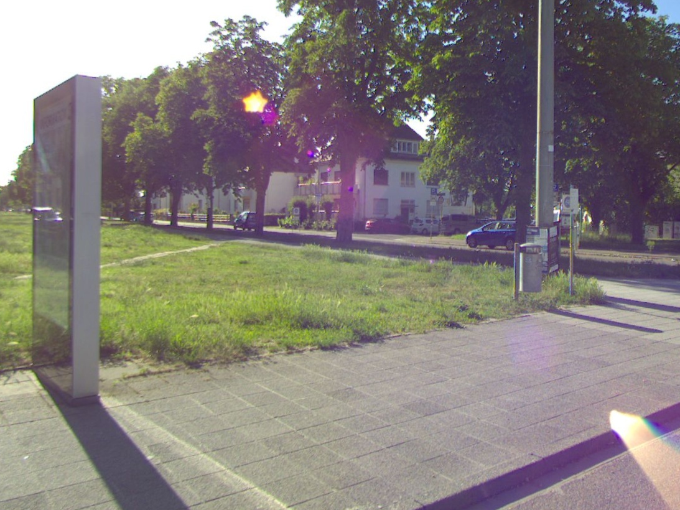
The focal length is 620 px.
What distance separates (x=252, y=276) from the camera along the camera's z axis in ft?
44.2

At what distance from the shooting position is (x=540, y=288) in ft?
36.0

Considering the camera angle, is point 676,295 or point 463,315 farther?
point 676,295

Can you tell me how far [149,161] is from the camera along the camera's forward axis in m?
43.2

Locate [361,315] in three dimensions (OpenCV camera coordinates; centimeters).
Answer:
(28, 75, 809)

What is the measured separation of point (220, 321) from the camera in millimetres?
7859

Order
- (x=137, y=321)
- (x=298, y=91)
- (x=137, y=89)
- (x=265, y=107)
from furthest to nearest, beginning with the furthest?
(x=137, y=89)
(x=265, y=107)
(x=298, y=91)
(x=137, y=321)

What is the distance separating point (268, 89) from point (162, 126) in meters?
12.1

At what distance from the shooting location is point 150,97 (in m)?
53.8

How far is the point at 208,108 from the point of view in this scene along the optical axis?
35.3 metres

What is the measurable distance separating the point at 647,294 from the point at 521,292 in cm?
283

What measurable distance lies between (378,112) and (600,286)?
688 inches

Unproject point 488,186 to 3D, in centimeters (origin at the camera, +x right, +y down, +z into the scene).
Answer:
(956, -423, 3888)

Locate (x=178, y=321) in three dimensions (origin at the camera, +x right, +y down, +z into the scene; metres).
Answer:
(-1.76, 0.69, 6.98)

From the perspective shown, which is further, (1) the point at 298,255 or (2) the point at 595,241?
(2) the point at 595,241

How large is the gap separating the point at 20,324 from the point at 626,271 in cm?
1344

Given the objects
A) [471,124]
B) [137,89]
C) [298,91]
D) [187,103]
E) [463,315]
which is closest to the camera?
[463,315]

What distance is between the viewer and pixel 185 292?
1043cm

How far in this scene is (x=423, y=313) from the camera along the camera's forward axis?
8584mm

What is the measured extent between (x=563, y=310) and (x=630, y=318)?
0.94 meters

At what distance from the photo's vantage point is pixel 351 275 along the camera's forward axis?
518 inches

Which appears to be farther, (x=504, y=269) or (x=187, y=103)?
(x=187, y=103)

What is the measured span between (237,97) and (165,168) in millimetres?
11606
